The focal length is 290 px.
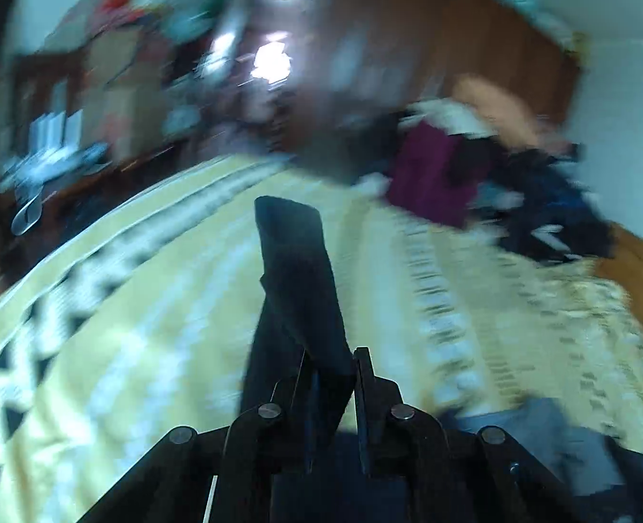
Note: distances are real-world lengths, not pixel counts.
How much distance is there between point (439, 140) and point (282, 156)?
0.893 m

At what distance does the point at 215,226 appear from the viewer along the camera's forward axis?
519 mm

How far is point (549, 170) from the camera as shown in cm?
123.2

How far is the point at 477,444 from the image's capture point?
0.058 metres

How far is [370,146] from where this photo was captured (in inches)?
54.63

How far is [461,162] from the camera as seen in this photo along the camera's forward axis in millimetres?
1236

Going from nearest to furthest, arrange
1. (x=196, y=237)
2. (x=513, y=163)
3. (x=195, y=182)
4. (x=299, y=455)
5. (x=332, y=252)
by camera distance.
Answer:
(x=299, y=455)
(x=196, y=237)
(x=332, y=252)
(x=195, y=182)
(x=513, y=163)

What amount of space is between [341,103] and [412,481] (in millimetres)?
1884

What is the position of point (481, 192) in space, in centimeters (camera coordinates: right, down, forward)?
(82.2, -37.1, 134.7)

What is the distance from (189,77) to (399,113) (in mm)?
1275

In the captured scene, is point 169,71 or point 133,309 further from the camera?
point 169,71

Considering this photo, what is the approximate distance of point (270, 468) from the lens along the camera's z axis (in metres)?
0.061

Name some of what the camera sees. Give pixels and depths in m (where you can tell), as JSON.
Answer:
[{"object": "dark sock", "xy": [295, 272]}, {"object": "yellow bedspread", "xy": [152, 320], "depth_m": 0.291}]

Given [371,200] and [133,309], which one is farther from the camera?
[371,200]

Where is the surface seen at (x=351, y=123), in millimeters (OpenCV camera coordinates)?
(169, -844, 1654)

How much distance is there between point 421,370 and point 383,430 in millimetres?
334

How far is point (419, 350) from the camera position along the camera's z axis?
1.312 ft

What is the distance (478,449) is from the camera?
57 mm
